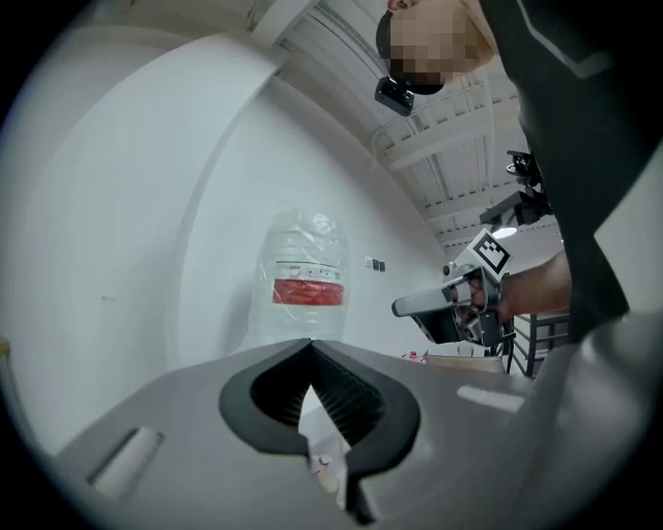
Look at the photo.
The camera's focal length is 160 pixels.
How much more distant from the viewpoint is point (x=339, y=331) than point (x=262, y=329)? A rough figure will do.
Estimated 0.10 metres.

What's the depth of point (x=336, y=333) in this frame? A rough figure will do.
0.40 metres, roughly.

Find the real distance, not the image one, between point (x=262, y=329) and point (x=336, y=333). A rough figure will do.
Just about 0.19 metres.

